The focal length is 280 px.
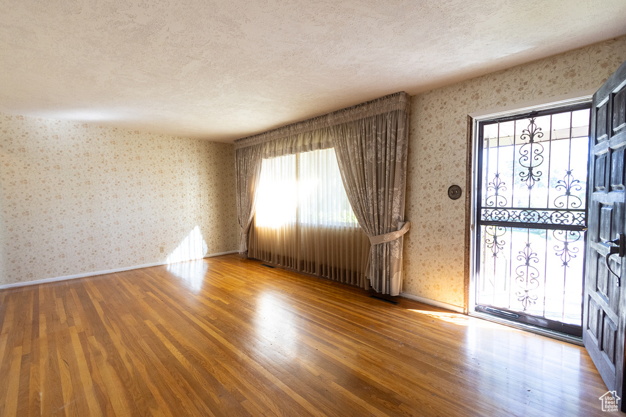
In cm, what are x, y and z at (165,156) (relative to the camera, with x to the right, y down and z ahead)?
(-302, -107, 573)

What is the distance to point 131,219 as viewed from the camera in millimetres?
5332

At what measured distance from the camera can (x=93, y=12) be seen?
188cm

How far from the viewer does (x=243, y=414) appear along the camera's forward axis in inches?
68.3

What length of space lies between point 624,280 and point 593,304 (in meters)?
0.65

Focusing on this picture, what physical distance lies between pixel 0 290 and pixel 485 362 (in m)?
6.36

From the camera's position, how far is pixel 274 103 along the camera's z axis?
3.82 m

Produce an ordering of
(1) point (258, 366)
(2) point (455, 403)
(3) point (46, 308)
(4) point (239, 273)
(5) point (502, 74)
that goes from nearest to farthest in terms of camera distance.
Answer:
(2) point (455, 403), (1) point (258, 366), (5) point (502, 74), (3) point (46, 308), (4) point (239, 273)

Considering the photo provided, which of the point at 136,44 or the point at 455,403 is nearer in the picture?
the point at 455,403

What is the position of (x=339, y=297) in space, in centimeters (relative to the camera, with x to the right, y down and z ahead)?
(36, 121, 377)

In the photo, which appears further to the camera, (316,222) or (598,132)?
(316,222)

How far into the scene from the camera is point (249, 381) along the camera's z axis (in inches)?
80.6

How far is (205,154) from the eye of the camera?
6.34 meters

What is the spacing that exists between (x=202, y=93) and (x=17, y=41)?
1551 mm

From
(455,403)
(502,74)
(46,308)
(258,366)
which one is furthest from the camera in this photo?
(46,308)

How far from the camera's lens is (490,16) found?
1975mm

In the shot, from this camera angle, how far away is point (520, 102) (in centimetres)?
275

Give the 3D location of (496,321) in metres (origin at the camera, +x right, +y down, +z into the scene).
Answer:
(1.95, 1.20, 2.96)

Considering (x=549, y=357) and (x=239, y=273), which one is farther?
(x=239, y=273)

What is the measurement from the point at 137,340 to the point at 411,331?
2.65 metres

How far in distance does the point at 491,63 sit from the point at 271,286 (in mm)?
3826

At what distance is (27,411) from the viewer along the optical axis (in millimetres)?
1789

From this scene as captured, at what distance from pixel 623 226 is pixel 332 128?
327cm
